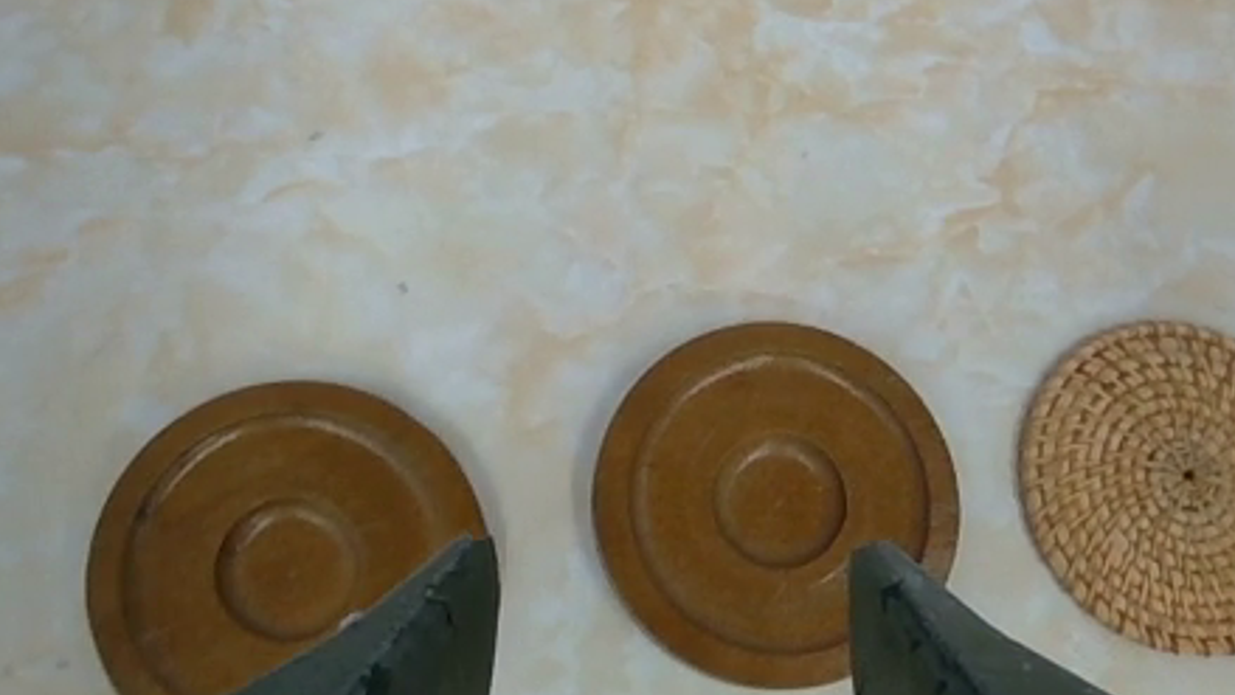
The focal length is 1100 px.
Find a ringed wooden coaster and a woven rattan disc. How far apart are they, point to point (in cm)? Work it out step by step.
Ringed wooden coaster: pixel (769, 448), depth ≈ 33.1 cm
Woven rattan disc: pixel (1180, 476), depth ≈ 34.4 cm
Difference across the image ≈ 13.1 cm
Depth difference = 34.4 − 33.1 = 1.3 cm
Distance = √(difference across the image² + depth difference²) = √(13.1² + 1.3²) = 13.2 cm
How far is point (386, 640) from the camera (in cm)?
10.7
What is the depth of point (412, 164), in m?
0.35
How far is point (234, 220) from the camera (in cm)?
34.0
